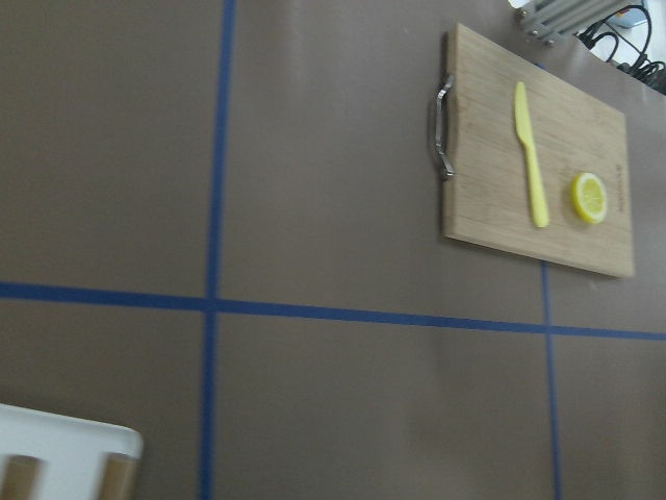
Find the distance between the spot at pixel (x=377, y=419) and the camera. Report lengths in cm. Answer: approximately 40.4cm
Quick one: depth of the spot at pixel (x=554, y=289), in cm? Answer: approximately 51.9cm
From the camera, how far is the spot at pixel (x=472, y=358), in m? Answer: approximately 0.456m
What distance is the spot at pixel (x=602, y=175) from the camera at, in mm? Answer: approximately 574mm
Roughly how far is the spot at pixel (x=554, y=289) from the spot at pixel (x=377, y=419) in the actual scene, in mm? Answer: approximately 252mm
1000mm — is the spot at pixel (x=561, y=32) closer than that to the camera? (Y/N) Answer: Y
